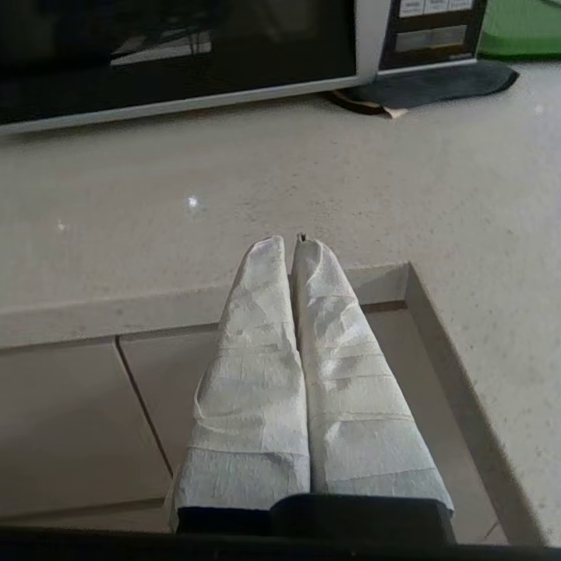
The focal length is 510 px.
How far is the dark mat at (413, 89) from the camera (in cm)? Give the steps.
Physical span ≈ 18.2 cm
Edge pixels: (344, 99), (518, 74)
Span in the image = sqrt((518 - 344)^2 + (99 - 74)^2) = 176 px
Distance from the camera = focal length * physical span / span in the image = 510 * 18.2 / 176 = 52.7 cm
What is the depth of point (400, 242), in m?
0.360
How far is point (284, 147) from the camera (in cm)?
46.5
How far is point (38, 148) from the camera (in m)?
0.501
